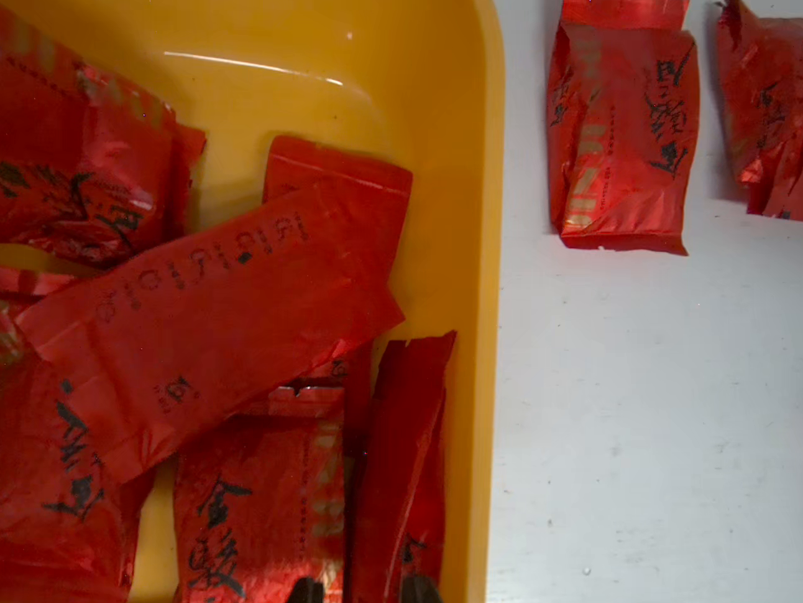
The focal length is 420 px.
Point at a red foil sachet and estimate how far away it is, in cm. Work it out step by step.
Pixel: (623, 89)
Endpoints: (547, 117), (698, 125)
Apparent span = sqrt((698 - 547)^2 + (125 - 117)^2) = 151 px
True span: about 6.0 cm
Depth = focal length * true span / apparent span = 420 * 6.0 / 151 = 16.7 cm
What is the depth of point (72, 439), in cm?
12.0
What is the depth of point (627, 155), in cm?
16.7
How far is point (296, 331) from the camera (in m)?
0.133
